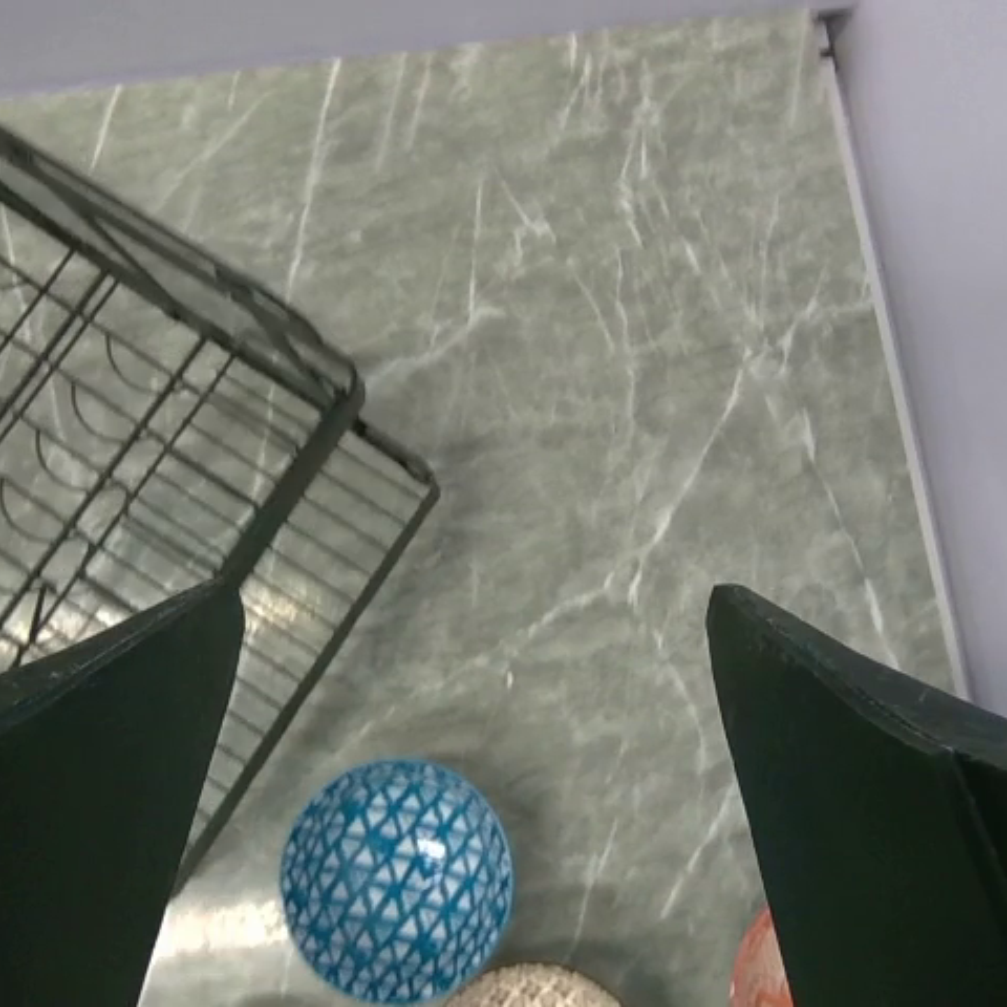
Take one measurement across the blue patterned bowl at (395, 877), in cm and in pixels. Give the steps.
True size ≈ 11.8 cm
Opposite edges: (280, 883), (512, 883)
Size in pixels = 512 - 280 = 232 px
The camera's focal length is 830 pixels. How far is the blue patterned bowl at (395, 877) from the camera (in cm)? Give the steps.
Distance = focal length · true size / size in pixels = 830 · 11.8 / 232 = 42.2 cm
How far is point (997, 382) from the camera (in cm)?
44.6
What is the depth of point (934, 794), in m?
0.071
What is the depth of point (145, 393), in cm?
51.5
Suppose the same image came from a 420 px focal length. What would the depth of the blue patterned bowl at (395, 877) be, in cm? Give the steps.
Distance = focal length · true size / size in pixels = 420 · 11.8 / 232 = 21.4 cm
